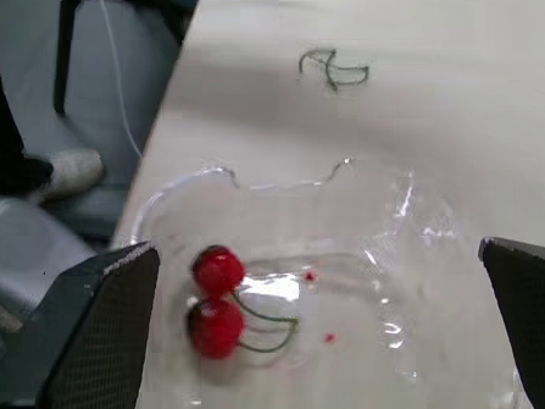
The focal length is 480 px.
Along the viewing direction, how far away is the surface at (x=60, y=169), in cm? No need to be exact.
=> About 108 centimeters.
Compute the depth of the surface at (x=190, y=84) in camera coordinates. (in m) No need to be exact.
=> It's 0.39 meters away.
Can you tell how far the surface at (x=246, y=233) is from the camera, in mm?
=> Estimated at 303 millimeters.
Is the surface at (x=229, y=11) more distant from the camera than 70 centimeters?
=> no
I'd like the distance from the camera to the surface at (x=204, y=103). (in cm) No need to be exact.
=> Somewhere near 37 centimeters.
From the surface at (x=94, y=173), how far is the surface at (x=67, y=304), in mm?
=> That's roughly 1143 millimeters.
